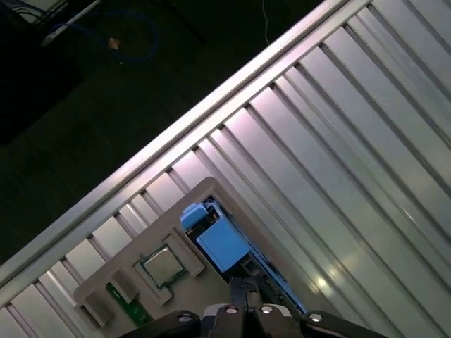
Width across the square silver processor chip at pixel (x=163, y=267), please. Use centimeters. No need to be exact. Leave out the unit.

3

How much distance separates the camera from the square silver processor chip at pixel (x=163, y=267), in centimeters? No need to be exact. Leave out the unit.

30

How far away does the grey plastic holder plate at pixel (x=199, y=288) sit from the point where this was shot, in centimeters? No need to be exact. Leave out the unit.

31

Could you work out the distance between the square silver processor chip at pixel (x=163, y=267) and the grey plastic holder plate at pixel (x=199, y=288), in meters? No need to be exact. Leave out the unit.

0.05

